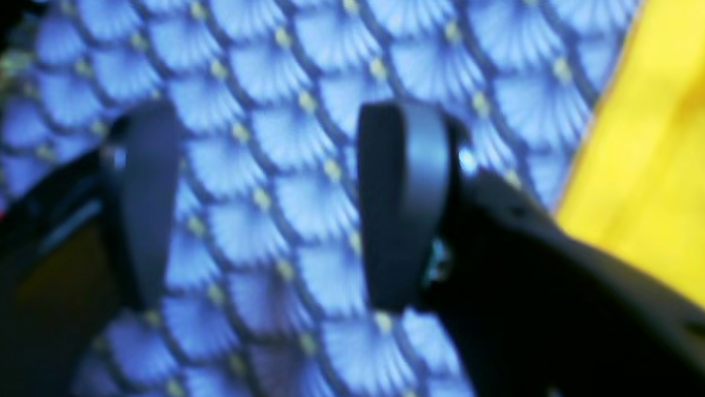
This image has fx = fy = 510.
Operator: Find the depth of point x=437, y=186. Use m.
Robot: Roughly 0.090 metres from the viewpoint.
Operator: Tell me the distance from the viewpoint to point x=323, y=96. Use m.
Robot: Point x=323, y=96 sits about 0.190 metres away.
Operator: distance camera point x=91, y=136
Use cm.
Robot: Maybe 20.2 centimetres.
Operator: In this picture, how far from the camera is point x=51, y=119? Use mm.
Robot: Roughly 206 millimetres.
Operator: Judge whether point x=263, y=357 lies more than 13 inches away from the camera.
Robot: no
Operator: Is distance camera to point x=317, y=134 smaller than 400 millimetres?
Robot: yes
